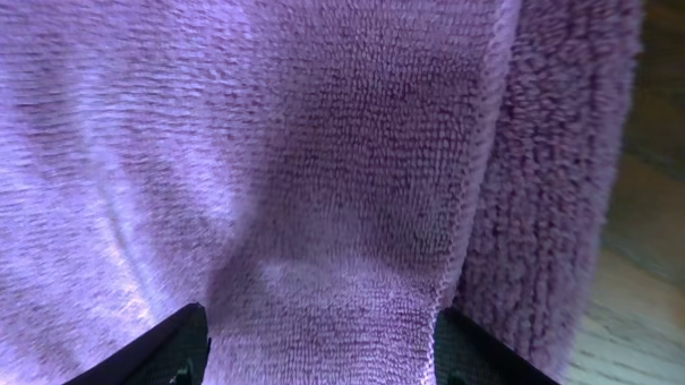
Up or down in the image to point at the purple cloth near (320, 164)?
up
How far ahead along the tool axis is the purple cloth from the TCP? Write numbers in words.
two centimetres
